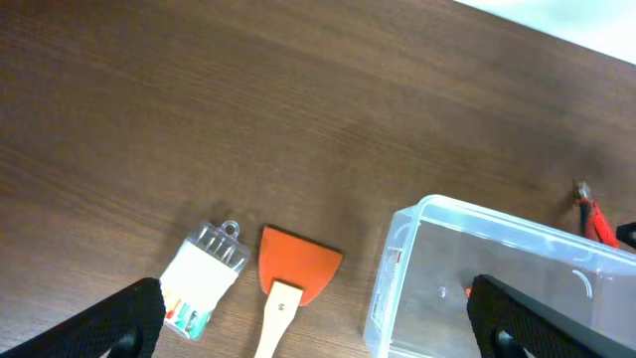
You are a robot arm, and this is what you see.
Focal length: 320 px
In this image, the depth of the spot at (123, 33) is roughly 39.6 cm.
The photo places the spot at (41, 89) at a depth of 37.4 cm.
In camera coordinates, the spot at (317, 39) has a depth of 42.4 cm.
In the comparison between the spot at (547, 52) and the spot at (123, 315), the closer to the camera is the spot at (123, 315).
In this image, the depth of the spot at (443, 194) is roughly 41.2 cm.
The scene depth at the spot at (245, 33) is 41.4 cm.
